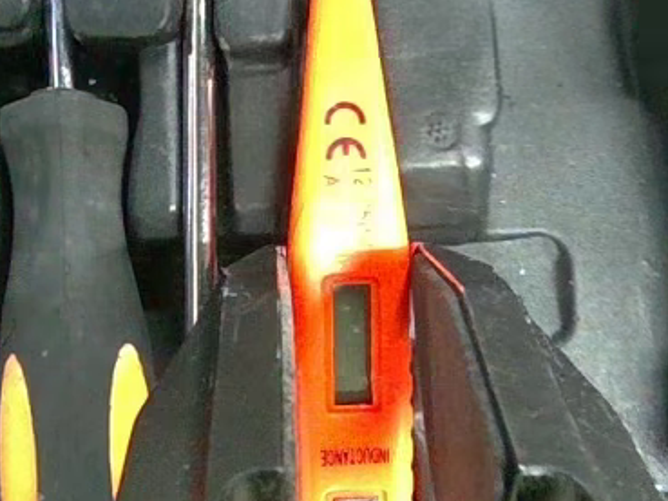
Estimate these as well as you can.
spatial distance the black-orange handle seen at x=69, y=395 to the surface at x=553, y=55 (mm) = 97
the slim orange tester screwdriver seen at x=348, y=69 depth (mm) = 96
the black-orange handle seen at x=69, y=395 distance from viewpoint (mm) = 95
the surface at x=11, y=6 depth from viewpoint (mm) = 102
